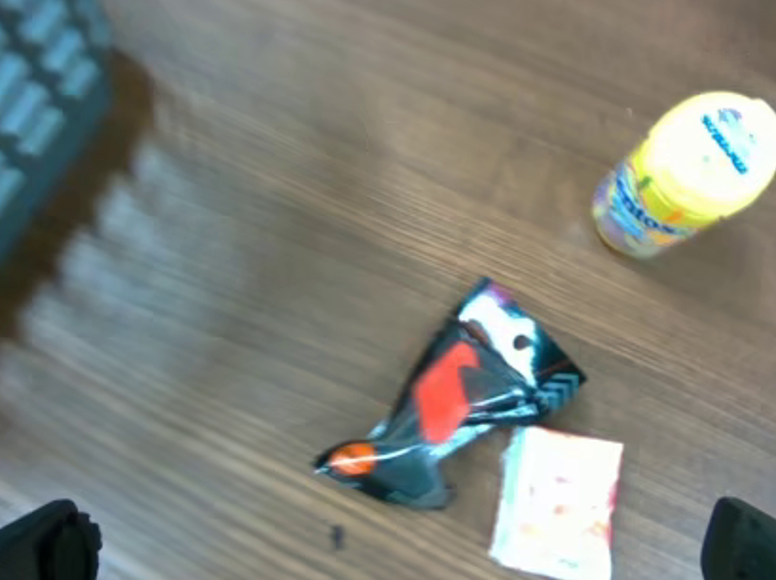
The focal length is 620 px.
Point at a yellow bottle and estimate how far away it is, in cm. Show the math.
Position in the image: (697, 171)
Opposite edges: (658, 122), (713, 221)
Apparent size = √((713 - 658)² + (221 - 122)²) = 113 px
True size ≈ 5.5 cm
Distance from the camera = focal length × true size / apparent size = 620 × 5.5 / 113 = 30.2 cm
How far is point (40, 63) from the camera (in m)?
0.273
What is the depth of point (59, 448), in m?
0.322
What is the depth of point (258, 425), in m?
0.333
